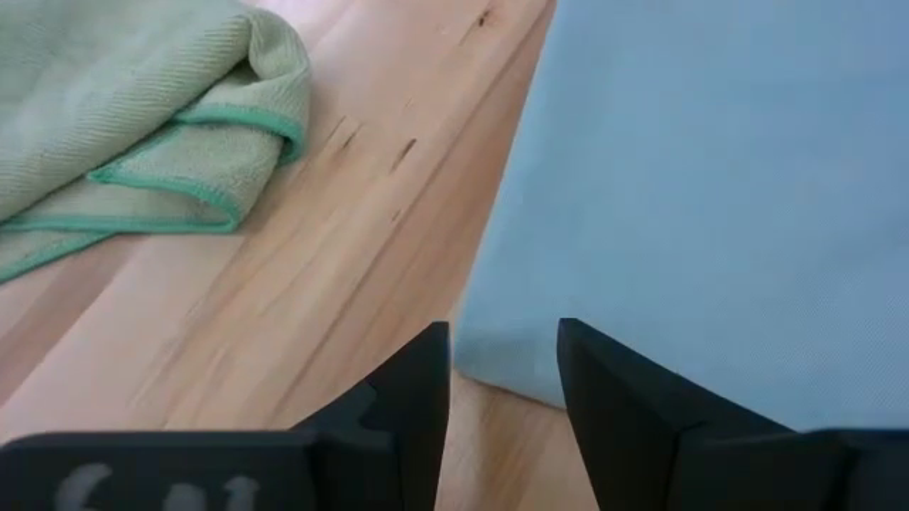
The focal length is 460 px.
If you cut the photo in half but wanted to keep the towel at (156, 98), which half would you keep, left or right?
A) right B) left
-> B) left
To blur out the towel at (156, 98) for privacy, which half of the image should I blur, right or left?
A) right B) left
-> B) left
